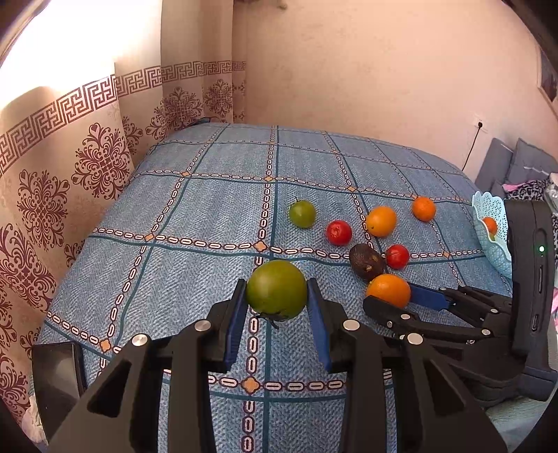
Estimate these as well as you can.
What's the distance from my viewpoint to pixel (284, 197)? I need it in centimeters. 27.6
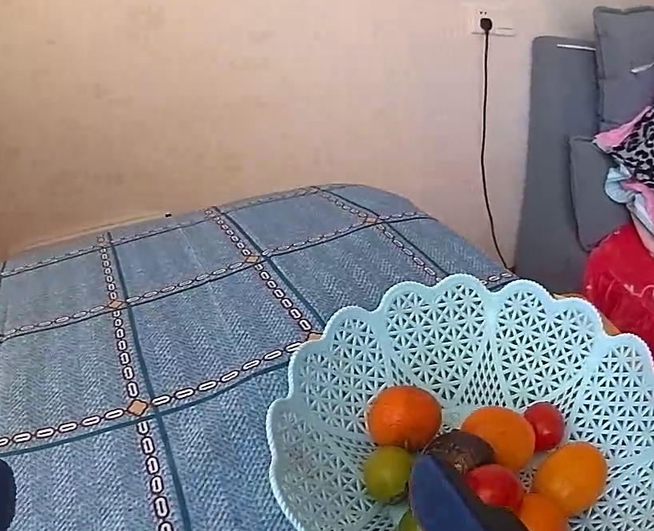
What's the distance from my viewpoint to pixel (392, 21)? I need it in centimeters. 115.1
